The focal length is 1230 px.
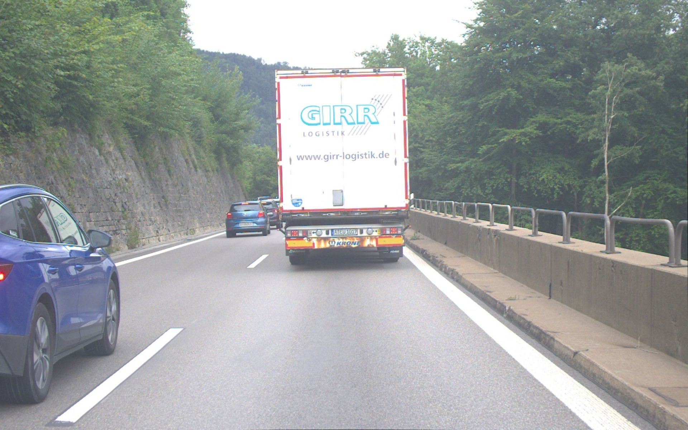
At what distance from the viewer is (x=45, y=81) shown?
28.5 meters

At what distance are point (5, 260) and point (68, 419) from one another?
1.18 metres

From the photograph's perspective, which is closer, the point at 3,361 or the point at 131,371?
the point at 3,361

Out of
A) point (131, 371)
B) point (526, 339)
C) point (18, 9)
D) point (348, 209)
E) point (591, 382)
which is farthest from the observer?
point (18, 9)

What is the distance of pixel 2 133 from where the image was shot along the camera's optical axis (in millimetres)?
26862

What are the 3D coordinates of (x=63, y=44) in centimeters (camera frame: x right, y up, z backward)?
(-655, 388, -2889)

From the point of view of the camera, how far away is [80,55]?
110 ft

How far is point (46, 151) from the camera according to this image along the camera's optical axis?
29.7 meters

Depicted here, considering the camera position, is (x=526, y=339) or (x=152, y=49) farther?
(x=152, y=49)

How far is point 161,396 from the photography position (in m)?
9.34

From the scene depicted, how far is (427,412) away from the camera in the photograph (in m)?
8.58

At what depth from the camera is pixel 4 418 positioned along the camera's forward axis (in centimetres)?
767

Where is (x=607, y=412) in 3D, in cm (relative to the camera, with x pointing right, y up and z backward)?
(184, -138, -846)

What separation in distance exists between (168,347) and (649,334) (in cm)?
466

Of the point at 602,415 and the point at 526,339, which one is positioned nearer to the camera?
the point at 602,415

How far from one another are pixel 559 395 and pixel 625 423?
3.56 feet

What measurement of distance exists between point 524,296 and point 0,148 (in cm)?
1445

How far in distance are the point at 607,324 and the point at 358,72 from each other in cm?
1124

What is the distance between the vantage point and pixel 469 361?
11.3 m

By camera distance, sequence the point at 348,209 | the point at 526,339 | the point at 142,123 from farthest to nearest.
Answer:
the point at 142,123 > the point at 348,209 > the point at 526,339

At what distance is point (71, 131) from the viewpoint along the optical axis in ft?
100.0

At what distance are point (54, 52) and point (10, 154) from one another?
288 cm

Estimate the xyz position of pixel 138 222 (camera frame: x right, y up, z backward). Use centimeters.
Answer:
(-652, -38, -3933)
